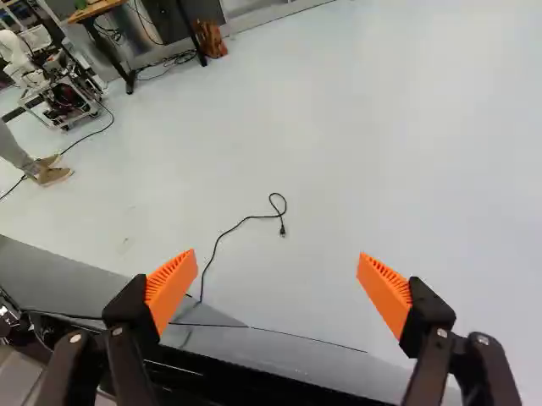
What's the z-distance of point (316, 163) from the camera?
Roughly 1.285 meters
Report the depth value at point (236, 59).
Roughly 2.266 meters
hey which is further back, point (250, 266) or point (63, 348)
Point (250, 266)
